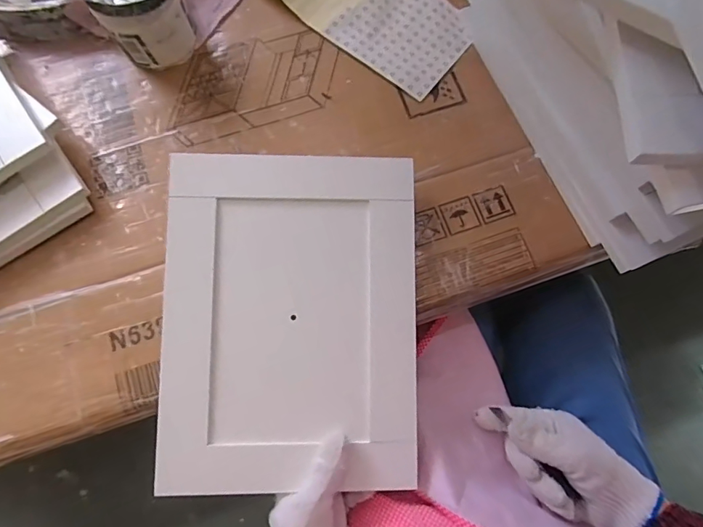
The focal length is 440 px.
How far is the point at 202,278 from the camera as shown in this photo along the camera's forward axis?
1.276 ft

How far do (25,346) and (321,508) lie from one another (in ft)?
0.962

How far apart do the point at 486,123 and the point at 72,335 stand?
442 millimetres

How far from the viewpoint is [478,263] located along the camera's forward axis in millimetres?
413

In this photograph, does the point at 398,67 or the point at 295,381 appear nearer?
the point at 295,381

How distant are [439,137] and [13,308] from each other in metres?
0.431

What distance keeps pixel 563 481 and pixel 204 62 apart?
1.753 feet

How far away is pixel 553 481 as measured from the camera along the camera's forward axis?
37.7 centimetres

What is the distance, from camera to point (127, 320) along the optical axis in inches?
15.98

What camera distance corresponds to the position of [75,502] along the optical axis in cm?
108.3

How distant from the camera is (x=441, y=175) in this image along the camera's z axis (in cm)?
43.8

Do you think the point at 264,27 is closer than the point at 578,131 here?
No

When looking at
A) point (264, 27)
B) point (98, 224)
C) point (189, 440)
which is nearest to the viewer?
point (189, 440)

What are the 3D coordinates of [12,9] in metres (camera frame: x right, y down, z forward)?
(-0.333, -0.250, 0.448)

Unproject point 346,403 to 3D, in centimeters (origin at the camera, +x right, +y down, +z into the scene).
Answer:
(-0.4, 12.1, 38.3)

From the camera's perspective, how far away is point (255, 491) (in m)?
0.373

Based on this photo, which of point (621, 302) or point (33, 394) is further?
point (621, 302)

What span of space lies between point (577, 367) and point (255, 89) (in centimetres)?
45.5

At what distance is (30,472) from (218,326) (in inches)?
41.59

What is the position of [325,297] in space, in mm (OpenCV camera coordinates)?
(-22, 30, 392)

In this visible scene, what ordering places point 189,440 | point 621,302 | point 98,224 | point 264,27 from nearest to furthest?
1. point 189,440
2. point 98,224
3. point 264,27
4. point 621,302

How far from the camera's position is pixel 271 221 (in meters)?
0.399

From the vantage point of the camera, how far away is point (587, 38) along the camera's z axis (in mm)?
306
